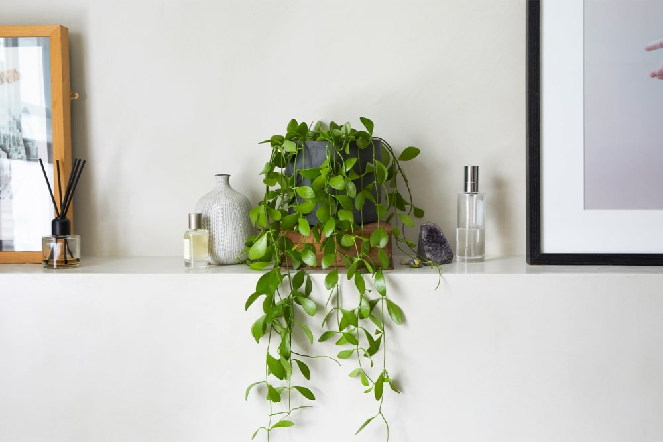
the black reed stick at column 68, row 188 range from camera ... 47.8 inches.
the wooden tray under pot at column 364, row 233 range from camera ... 44.6 inches.
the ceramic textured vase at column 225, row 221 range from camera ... 46.3 inches.
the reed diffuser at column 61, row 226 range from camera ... 47.1 inches.
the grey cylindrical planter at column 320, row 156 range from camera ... 44.6 inches.
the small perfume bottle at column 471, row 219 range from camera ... 48.0 inches.
